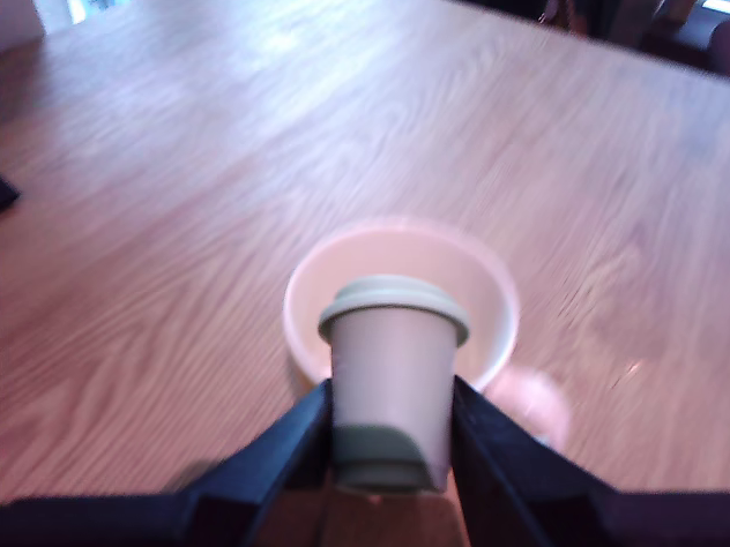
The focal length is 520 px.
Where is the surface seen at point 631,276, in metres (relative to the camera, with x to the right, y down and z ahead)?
(0.153, 0.002, 0.304)

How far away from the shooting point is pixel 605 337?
0.903ft

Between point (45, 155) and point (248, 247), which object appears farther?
point (45, 155)

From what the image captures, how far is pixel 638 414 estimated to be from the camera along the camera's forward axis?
0.247 meters

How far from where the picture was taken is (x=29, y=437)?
0.229 m

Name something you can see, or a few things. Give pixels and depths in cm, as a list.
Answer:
- open cup (493, 297): 19.6 cm
- capsule (394, 383): 10.4 cm

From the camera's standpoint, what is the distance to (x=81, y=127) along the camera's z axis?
37.9 centimetres

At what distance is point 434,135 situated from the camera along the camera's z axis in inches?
15.37

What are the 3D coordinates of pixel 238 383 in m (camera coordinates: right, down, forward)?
(-0.060, 0.053, 0.251)

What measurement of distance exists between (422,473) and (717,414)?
0.217 meters

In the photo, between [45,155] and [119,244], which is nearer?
[119,244]

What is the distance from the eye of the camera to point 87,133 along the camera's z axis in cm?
37.5

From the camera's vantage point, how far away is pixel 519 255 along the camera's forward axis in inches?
12.26

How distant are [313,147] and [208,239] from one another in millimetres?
110

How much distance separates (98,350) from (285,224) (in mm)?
124

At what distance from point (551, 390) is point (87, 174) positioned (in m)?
0.311

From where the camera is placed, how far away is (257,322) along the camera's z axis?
0.274 meters

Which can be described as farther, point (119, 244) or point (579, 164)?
point (579, 164)
